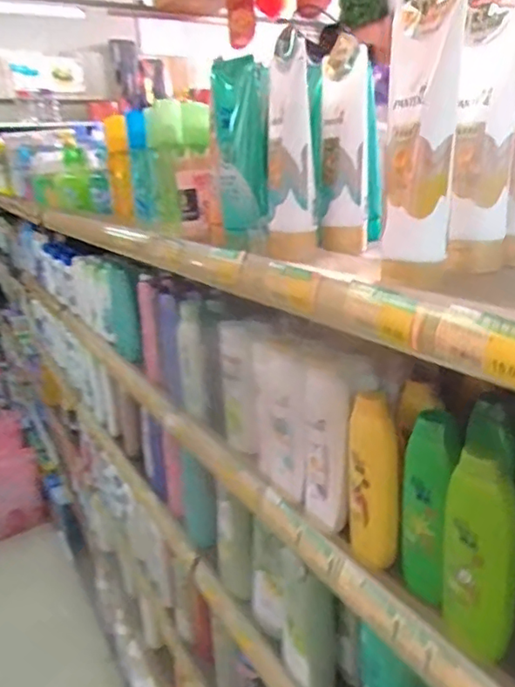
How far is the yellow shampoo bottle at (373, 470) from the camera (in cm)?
54.2
